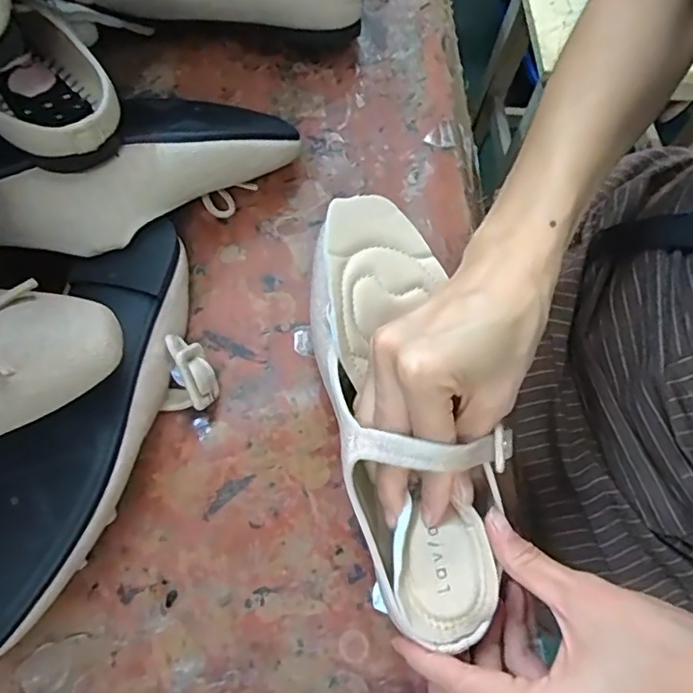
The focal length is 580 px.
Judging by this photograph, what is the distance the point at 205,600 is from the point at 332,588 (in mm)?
67

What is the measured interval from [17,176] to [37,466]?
157 mm

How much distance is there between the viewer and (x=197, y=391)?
324mm

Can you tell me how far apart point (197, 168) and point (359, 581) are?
0.829 ft

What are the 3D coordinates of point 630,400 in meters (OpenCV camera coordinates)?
(0.183, 0.035, 0.371)

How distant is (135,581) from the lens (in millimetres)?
298

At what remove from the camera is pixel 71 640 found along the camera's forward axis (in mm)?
288

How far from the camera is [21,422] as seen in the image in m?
0.262

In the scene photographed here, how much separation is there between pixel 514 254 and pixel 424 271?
6.1 cm

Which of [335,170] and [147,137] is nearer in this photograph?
[147,137]

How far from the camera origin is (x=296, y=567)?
30.8cm

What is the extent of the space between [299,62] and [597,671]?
43.2 cm

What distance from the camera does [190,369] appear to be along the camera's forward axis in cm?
32.4

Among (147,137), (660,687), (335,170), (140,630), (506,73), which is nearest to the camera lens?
(660,687)

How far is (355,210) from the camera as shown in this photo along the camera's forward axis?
0.322 metres

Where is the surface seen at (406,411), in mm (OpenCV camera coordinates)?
(28, 30, 266)

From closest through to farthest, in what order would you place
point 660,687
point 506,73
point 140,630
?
point 660,687 < point 140,630 < point 506,73

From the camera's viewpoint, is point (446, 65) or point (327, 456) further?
point (446, 65)

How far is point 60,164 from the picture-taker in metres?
0.304

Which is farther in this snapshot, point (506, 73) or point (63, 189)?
point (506, 73)

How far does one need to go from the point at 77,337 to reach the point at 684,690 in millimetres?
303

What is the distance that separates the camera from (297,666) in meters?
0.292

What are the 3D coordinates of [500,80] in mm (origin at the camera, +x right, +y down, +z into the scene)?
(272, -468, 1014)
